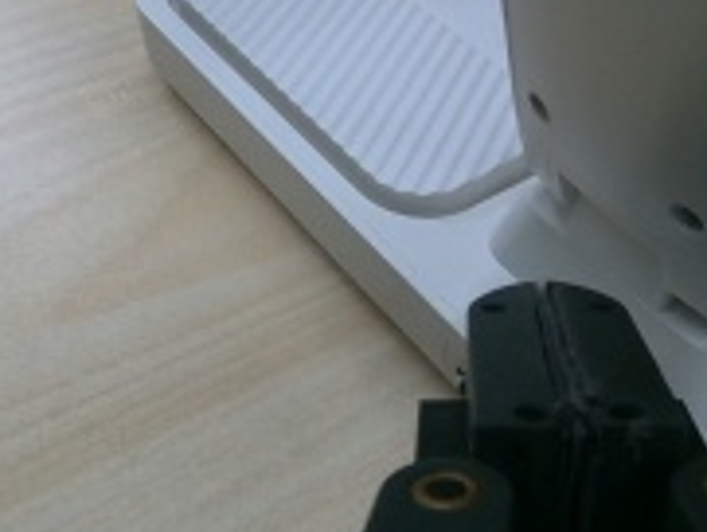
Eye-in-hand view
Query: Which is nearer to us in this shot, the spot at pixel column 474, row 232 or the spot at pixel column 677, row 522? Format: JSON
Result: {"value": "spot at pixel column 677, row 522"}
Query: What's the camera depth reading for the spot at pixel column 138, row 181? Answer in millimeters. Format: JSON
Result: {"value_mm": 174}
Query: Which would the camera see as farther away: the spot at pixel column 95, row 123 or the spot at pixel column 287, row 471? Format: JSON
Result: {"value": "spot at pixel column 95, row 123"}
